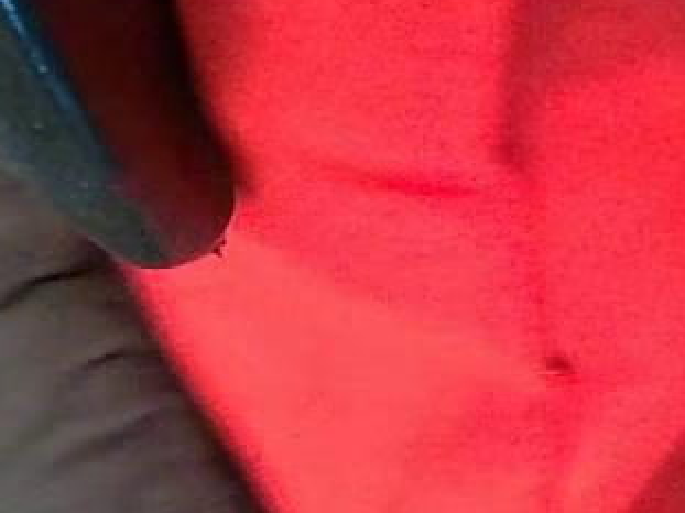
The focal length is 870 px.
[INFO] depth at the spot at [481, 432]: 107 mm
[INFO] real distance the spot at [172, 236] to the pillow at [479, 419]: 45 mm
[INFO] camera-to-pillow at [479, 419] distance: 105 mm
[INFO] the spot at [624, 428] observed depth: 104 mm
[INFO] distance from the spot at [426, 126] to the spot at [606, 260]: 26 mm
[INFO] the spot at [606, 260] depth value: 91 mm
